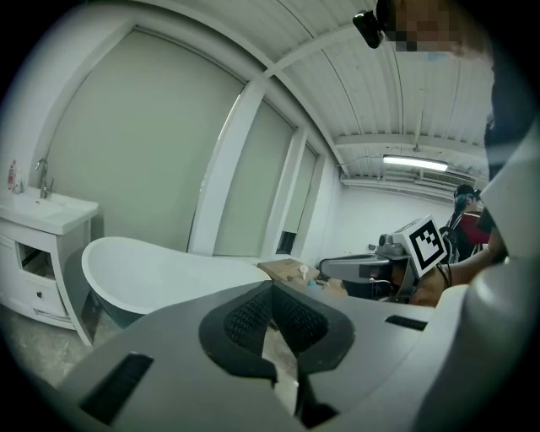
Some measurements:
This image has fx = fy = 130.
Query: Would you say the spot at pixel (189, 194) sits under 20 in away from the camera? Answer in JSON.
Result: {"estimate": false}
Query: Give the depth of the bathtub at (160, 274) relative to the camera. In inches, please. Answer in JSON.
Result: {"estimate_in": 28.4}
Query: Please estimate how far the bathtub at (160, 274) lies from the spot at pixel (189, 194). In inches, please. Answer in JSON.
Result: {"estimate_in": 28.8}
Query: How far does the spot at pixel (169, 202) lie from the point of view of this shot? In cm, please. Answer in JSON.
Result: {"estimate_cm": 96.9}
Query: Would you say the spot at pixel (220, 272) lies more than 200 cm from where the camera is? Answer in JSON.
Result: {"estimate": false}
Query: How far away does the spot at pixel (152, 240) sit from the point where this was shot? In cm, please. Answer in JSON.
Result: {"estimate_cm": 91.0}
